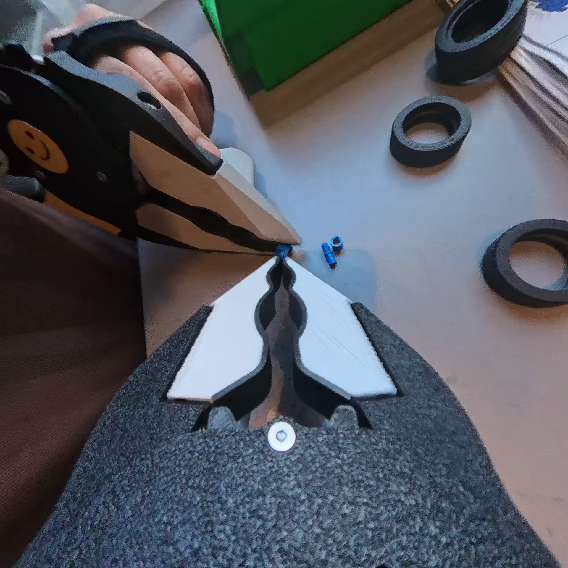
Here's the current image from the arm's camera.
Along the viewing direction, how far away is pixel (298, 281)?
4.4in
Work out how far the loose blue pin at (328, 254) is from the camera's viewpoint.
6.0in
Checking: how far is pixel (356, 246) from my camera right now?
6.1in
